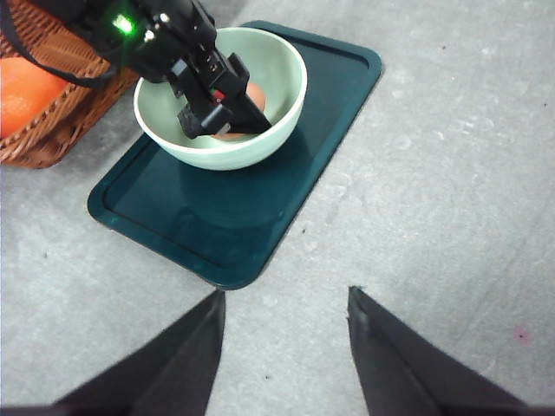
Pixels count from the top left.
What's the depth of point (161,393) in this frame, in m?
Roughly 0.074 meters.
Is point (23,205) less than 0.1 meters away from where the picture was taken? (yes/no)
No
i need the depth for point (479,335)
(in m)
0.254 meters, roughly.
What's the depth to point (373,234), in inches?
That's 11.6 inches.
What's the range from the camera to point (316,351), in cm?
It's roughly 25.9 centimeters from the lens.
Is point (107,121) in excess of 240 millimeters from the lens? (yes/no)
Yes
